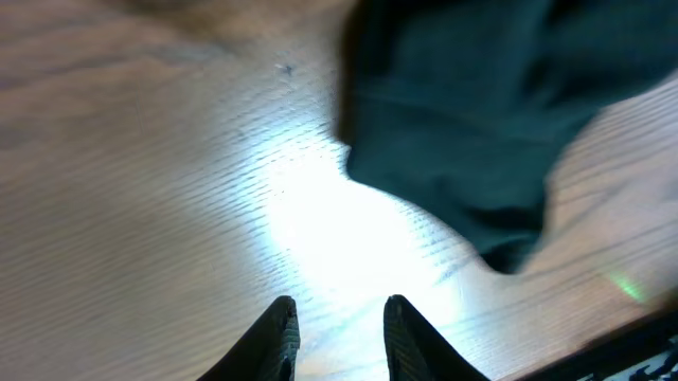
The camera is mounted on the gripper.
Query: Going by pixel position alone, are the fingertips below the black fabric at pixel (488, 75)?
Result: yes
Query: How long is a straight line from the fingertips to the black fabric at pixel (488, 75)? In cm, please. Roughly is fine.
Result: 15
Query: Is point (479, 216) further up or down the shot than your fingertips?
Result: up
